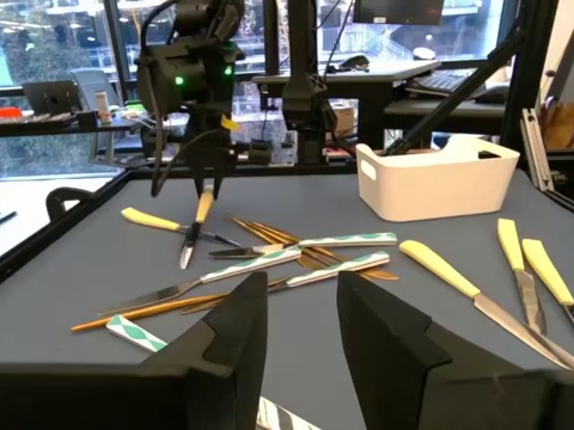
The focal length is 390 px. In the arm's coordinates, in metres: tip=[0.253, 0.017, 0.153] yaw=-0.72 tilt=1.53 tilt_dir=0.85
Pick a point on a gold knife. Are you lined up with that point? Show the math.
Gold knife: pixel (414, 250)
Where the gripper would land if lowered vertically: below the picture
Offset right in the picture: about 0.150 m
Offset up in the picture: about 0.292 m
Picture right, in the arm's axes = (cos(yaw), sin(yaw)) = (cos(-0.72), sin(-0.72)) = (0.752, -0.659)
Picture up, in the arm's axes = (-sin(yaw), cos(yaw)) = (0.659, 0.752)
Move = offset right * picture right + offset up * picture up = 0.150 * (0.752, -0.659) + 0.292 * (0.659, 0.752) = (0.305, 0.121) m
New position = tip + move = (0.253, 0.017) + (0.305, 0.121) = (0.558, 0.138) m
Distance to move = sqrt(0.305^2 + 0.121^2) = 0.328 m
Lined up (within 0.02 m)? 0.328 >= 0.02, so no
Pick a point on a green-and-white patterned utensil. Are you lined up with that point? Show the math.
Green-and-white patterned utensil: pixel (379, 239)
Where the gripper would land if lowered vertically: below the picture
Offset right in the picture: about 0.121 m
Offset up in the picture: about 0.329 m
Picture right, in the arm's axes = (cos(yaw), sin(yaw)) = (cos(-0.72), sin(-0.72)) = (0.752, -0.659)
Picture up, in the arm's axes = (-sin(yaw), cos(yaw)) = (0.659, 0.752)
Move = offset right * picture right + offset up * picture up = 0.121 * (0.752, -0.659) + 0.329 * (0.659, 0.752) = (0.308, 0.168) m
New position = tip + move = (0.253, 0.017) + (0.308, 0.168) = (0.561, 0.185) m
Distance to move = sqrt(0.308^2 + 0.168^2) = 0.351 m
Lined up (within 0.02 m)? 0.351 >= 0.02, so no
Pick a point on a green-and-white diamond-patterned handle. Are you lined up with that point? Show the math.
Green-and-white diamond-patterned handle: pixel (274, 258)
Where the gripper would land if lowered vertically: below the picture
Offset right in the picture: about -0.007 m
Offset up in the picture: about 0.298 m
Picture right, in the arm's axes = (cos(yaw), sin(yaw)) = (cos(-0.72), sin(-0.72)) = (0.752, -0.659)
Picture up, in the arm's axes = (-sin(yaw), cos(yaw)) = (0.659, 0.752)
Move = offset right * picture right + offset up * picture up = -0.007 * (0.752, -0.659) + 0.298 * (0.659, 0.752) = (0.191, 0.229) m
New position = tip + move = (0.253, 0.017) + (0.191, 0.229) = (0.444, 0.246) m
Distance to move = sqrt(0.191^2 + 0.229^2) = 0.298 m
Lined up (within 0.02 m)? 0.298 >= 0.02, so no
